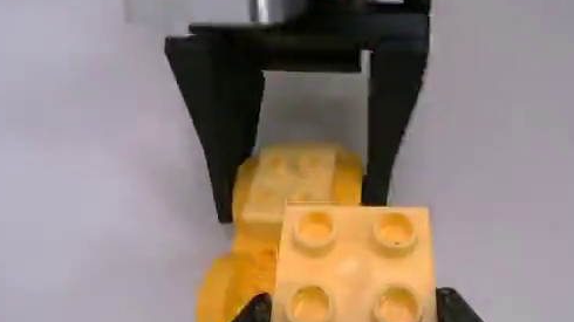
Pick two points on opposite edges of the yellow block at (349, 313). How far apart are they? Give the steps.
True size ≈ 3.1 cm
Endpoints: (272, 313), (437, 313)
Size in pixels = 437 − 272 = 165 px
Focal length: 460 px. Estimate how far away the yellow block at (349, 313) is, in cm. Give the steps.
Distance = focal length × true size / size in pixels = 460 × 3.1 / 165 = 8.6 cm
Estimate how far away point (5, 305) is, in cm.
19.4
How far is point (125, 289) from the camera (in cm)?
19.9
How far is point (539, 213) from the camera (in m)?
0.23
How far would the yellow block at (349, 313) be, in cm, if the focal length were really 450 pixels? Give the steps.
Distance = focal length × true size / size in pixels = 450 × 3.1 / 165 = 8.5 cm
